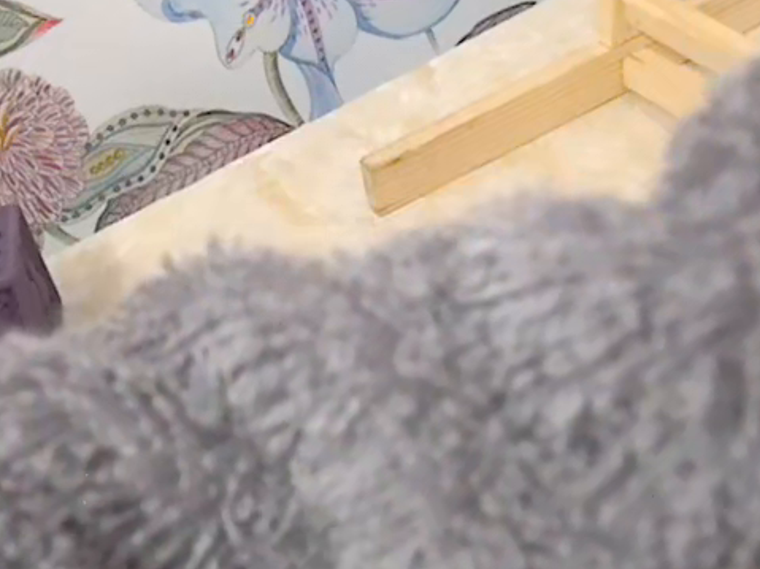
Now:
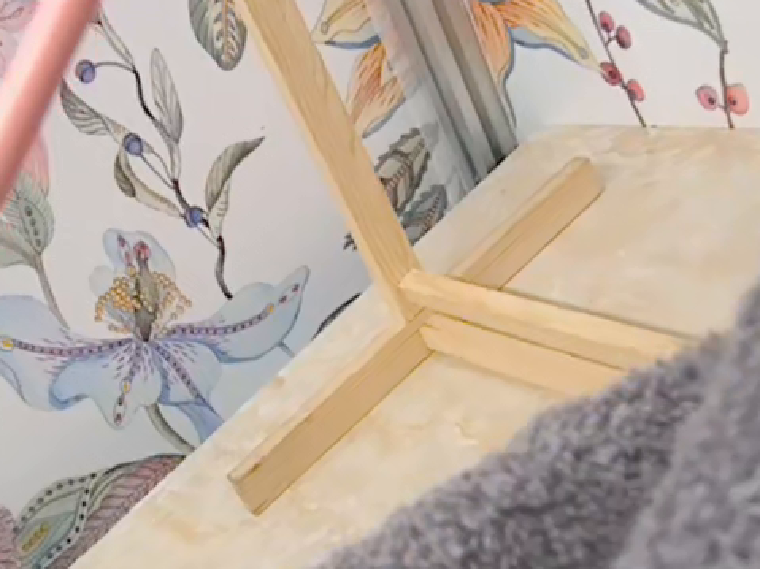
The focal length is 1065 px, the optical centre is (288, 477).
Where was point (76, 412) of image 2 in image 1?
[188, 32]
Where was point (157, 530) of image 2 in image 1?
[257, 197]
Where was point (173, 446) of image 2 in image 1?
[280, 110]
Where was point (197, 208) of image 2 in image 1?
out of view
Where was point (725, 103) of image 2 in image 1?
out of view
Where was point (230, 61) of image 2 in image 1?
out of view
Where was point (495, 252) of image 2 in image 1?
out of view
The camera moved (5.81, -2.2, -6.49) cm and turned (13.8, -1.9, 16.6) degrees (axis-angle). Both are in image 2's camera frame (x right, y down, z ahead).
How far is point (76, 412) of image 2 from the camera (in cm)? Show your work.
Same point in image 1: (188, 32)
Lens distortion: small, but non-square pixels can throw off triangulation
Depth ≈ 67.0 cm
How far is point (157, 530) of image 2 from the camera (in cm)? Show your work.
Same point in image 1: (257, 197)
Lens distortion: small, but non-square pixels can throw off triangulation
Depth ≈ 60.0 cm
